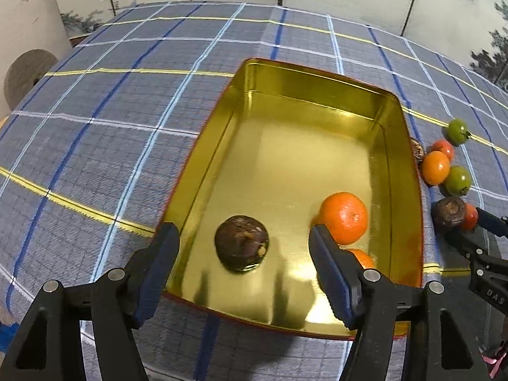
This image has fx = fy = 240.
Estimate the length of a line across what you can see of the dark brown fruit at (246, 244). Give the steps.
Physical span ≈ 3.9 cm
Edges: (214, 244), (269, 244)
Span in the image = 269 - 214 = 55 px
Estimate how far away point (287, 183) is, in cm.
21.2
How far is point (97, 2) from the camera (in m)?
0.98
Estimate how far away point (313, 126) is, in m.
0.25
